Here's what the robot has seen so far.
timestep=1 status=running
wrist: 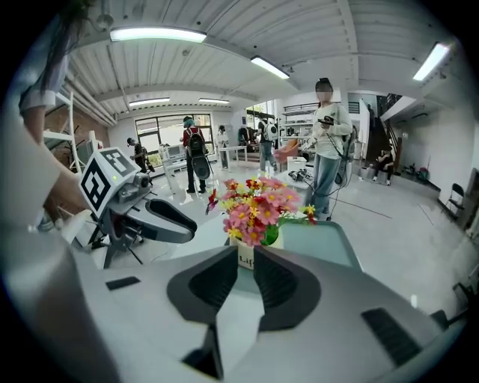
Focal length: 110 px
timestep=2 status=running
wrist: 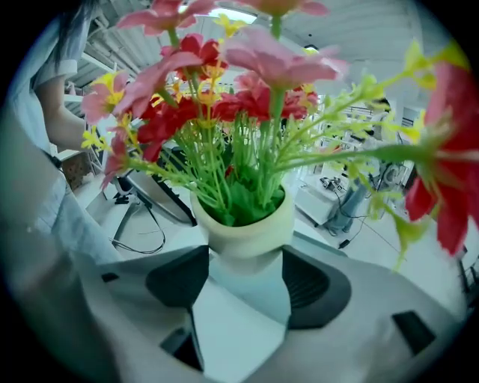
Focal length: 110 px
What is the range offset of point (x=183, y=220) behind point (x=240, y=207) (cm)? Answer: 3.9 cm
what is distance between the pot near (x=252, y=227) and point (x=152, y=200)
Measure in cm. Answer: 10.9 cm
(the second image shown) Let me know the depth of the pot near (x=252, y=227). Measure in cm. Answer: 6.9 cm
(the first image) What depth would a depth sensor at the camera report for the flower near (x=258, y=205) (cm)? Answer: 16.5 cm
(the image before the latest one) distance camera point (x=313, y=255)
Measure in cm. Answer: 23.8 cm
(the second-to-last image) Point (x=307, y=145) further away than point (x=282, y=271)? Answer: yep
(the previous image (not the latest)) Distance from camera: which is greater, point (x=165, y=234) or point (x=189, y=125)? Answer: point (x=189, y=125)
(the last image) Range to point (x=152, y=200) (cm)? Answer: 10.2 cm
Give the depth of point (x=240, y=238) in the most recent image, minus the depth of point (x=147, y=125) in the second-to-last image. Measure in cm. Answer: -313.5 cm
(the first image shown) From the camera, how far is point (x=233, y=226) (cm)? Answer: 14.8 cm
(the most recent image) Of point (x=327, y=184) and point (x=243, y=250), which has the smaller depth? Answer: point (x=243, y=250)
